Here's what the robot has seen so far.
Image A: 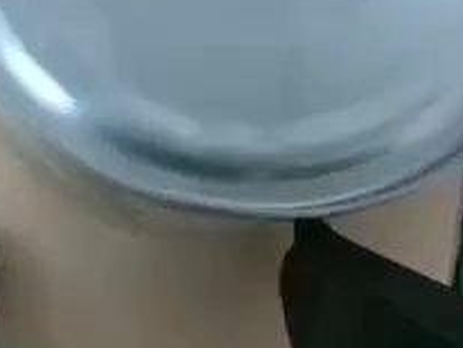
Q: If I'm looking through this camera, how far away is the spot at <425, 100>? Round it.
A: 10 cm.
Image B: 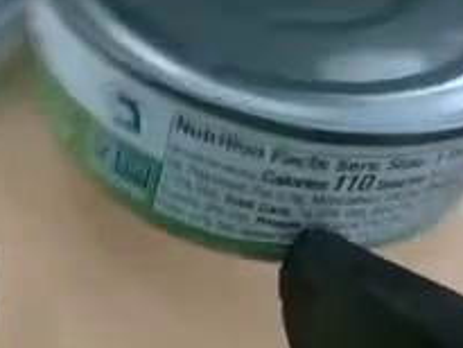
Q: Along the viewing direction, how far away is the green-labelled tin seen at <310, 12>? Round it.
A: 11 cm.
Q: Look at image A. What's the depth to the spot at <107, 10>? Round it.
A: 9 cm.
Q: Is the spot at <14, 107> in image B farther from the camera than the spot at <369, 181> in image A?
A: Yes.
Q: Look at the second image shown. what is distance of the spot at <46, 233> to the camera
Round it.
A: 15 cm.
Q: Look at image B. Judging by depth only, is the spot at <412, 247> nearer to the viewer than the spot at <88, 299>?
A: No.
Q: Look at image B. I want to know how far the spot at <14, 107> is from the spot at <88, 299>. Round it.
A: 5 cm.
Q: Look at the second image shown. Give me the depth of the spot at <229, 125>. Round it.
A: 9 cm.
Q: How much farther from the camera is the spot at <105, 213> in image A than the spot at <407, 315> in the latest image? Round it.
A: 3 cm.
